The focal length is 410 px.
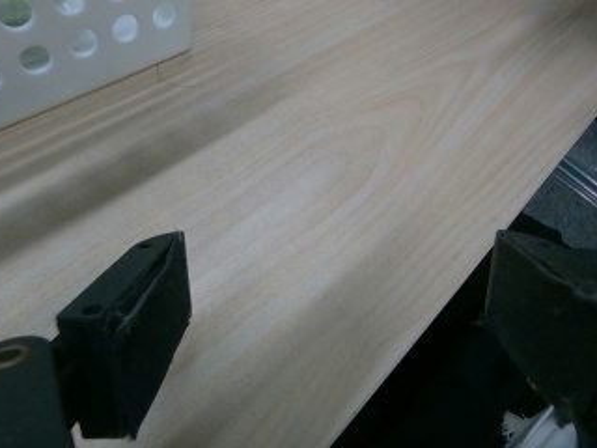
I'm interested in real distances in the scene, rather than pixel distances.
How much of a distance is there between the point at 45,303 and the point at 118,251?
23 mm

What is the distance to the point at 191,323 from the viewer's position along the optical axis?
11.6cm

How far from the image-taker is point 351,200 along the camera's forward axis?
0.482 feet

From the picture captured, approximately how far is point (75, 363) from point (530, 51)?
0.251m

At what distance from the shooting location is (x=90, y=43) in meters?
0.132

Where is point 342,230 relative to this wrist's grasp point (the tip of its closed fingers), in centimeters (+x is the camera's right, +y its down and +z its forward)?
(0.3, -0.5, 2.7)

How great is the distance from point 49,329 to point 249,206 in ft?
0.220

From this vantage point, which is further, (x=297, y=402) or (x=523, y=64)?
(x=523, y=64)

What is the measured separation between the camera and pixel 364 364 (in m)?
0.119

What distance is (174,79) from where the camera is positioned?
16.0 centimetres

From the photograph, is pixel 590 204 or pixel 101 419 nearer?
pixel 101 419

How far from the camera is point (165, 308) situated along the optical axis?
0.079 metres

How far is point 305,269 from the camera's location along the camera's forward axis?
0.131m

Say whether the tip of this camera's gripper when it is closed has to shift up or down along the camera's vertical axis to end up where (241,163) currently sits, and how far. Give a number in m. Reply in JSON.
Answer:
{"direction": "up", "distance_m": 0.029}

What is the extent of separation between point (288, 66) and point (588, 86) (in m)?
0.163

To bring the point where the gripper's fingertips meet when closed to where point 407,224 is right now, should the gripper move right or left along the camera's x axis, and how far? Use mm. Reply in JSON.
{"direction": "right", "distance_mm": 27}

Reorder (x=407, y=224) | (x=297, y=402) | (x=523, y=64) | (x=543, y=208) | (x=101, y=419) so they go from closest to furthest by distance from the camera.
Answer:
(x=101, y=419)
(x=297, y=402)
(x=407, y=224)
(x=523, y=64)
(x=543, y=208)

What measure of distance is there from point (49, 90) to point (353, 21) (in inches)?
5.49

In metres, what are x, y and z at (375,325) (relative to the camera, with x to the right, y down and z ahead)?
(0.024, 0.032, 0.126)

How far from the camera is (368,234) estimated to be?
0.464 ft

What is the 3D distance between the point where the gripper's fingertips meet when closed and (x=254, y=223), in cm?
3.6

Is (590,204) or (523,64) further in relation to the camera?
(590,204)

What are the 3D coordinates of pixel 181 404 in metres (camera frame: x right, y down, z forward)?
(-0.030, 0.047, 0.106)

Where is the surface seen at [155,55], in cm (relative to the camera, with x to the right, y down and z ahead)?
(-5.4, -6.4, 15.5)

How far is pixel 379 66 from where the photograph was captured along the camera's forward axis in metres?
0.187

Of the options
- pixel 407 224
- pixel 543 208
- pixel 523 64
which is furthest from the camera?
pixel 543 208
